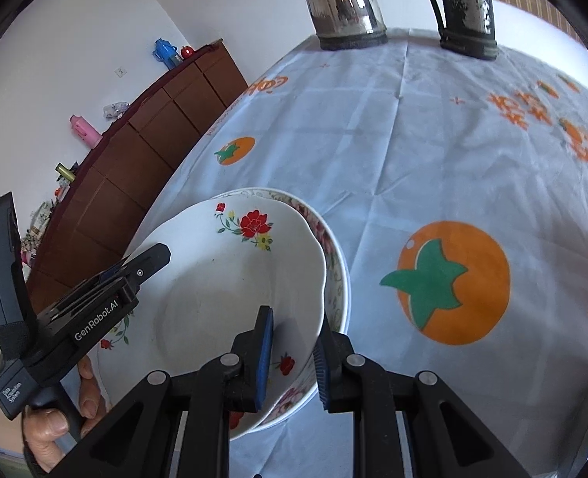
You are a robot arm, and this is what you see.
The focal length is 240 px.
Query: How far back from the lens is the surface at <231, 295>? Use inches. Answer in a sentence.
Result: The estimated depth of the surface at <231, 295> from the camera is 6.2 in.
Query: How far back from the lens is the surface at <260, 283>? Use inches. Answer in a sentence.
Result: The estimated depth of the surface at <260, 283> from the camera is 5.9 in.
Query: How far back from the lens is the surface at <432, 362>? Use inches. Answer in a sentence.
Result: The estimated depth of the surface at <432, 362> from the camera is 4.5 in.
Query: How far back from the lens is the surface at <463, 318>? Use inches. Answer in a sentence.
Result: The estimated depth of the surface at <463, 318> from the camera is 4.7 in.
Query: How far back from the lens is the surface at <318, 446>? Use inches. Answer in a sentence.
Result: The estimated depth of the surface at <318, 446> from the camera is 4.3 in.
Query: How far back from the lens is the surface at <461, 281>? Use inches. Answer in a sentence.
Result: The estimated depth of the surface at <461, 281> from the camera is 5.2 in.
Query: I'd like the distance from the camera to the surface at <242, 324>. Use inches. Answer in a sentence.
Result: The photo places the surface at <242, 324> at a depth of 5.7 in.
